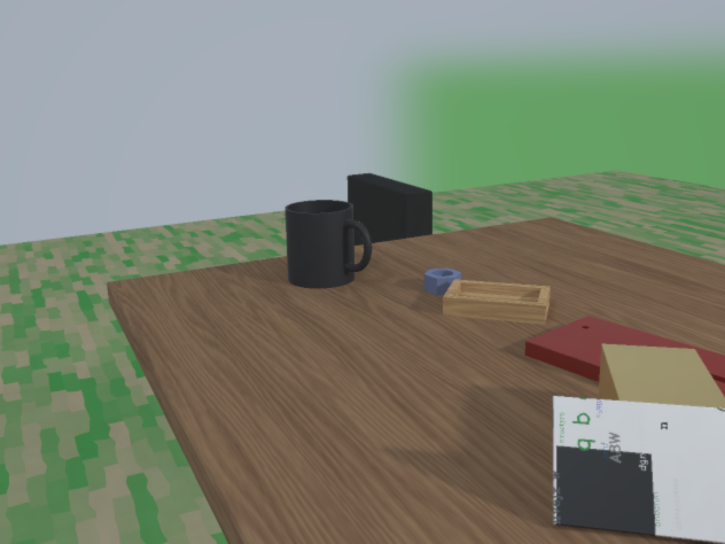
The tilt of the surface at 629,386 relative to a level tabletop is 0 deg.
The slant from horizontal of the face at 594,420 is 52 deg.
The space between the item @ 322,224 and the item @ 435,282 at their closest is 2.6 in.
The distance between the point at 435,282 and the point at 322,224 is 5.8 in.
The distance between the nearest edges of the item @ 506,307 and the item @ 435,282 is 0.2 in.
